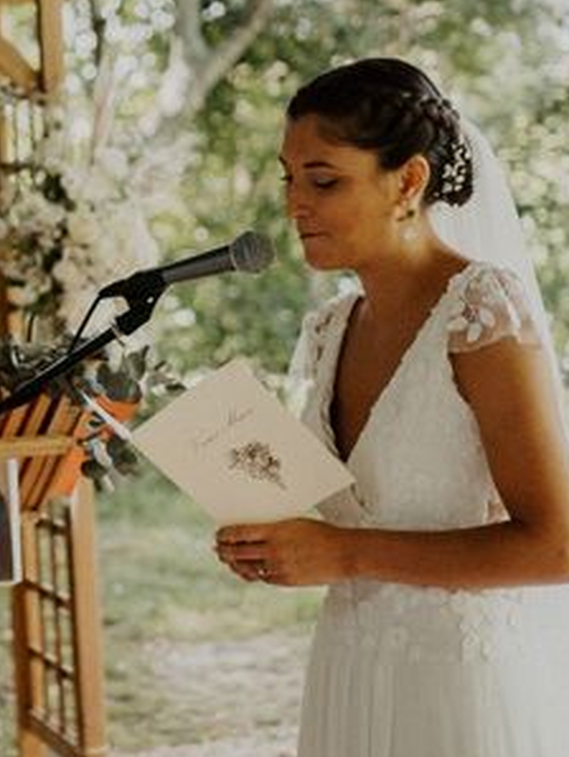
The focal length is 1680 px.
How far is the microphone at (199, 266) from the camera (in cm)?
191.6
